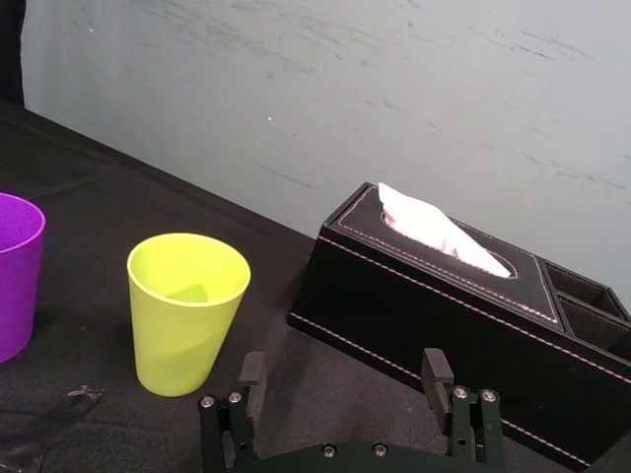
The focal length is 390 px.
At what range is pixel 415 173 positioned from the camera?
0.63 meters

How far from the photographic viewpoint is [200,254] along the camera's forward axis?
0.23 metres

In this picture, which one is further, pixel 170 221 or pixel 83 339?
pixel 170 221

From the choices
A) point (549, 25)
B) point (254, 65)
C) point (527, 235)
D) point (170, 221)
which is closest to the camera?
point (170, 221)

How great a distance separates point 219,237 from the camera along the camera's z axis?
0.39 meters

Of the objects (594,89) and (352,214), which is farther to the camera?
(594,89)

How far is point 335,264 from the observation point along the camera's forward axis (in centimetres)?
27.7

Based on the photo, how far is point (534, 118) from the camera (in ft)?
1.79

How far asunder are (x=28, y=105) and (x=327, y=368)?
95.5 cm

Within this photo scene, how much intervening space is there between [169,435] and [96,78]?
31.42 inches

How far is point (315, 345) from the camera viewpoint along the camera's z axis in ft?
1.00

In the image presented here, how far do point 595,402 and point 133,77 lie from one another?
841 mm

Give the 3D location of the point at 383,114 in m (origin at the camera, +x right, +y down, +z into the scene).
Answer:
(0.101, -0.203, 0.615)

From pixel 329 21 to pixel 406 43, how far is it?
12.4 centimetres

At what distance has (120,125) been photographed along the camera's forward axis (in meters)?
0.79

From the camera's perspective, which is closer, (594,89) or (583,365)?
(583,365)

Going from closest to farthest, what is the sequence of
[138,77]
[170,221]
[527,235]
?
[170,221] → [527,235] → [138,77]

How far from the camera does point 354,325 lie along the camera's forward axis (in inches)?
11.50

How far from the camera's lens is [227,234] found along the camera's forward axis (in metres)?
0.40

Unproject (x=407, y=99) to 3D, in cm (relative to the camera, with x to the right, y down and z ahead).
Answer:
(13.6, -22.1, 59.4)

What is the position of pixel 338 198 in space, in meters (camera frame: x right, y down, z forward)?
(0.035, -0.079, 0.694)

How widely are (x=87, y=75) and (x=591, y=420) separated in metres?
0.95

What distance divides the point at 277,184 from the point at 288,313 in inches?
17.15
